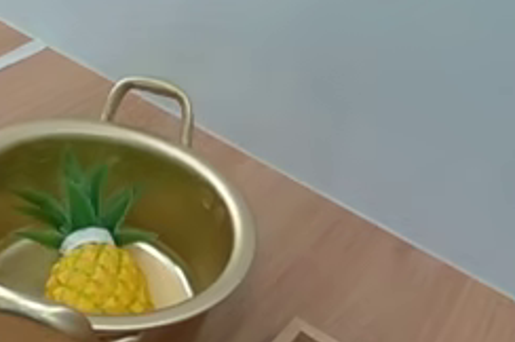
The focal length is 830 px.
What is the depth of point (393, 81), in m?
0.518
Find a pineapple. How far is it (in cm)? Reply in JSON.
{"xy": [96, 277], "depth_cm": 40.5}
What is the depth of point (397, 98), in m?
0.523
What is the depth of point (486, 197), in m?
0.526
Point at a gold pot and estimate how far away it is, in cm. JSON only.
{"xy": [197, 260], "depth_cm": 47.7}
